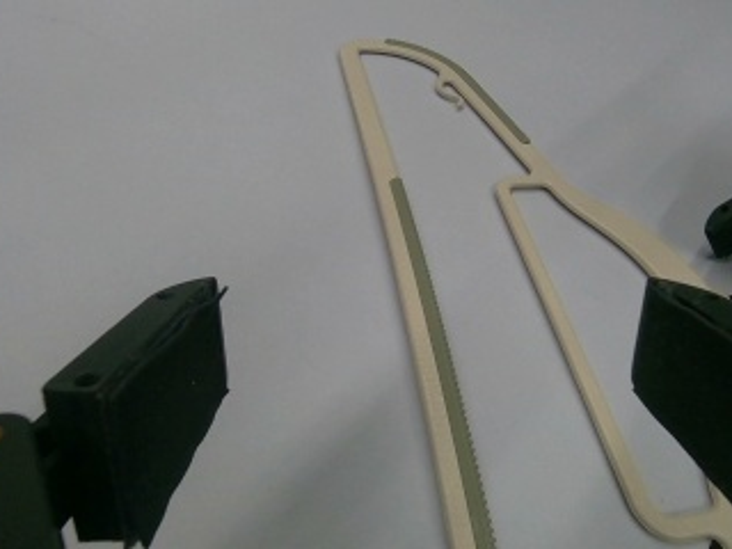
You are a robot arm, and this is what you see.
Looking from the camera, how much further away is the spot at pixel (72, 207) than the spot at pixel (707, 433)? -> 13.1 centimeters.
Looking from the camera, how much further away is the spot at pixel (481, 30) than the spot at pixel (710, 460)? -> 25.4 centimeters.
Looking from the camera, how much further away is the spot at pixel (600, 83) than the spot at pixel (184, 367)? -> 21.8 centimeters.
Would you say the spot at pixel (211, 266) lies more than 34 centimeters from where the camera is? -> No.
